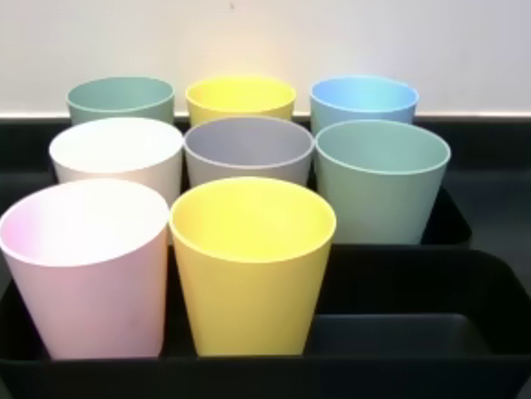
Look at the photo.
Prompt: Swinging the camera left or right would put the black tray at (430, 331) closer to the centre of view. Which is it?
Response: Right.

Prompt: Does hugging the left side of the frame give more or less clearance from the black tray at (430, 331) than hugging the right side?
Response: More.

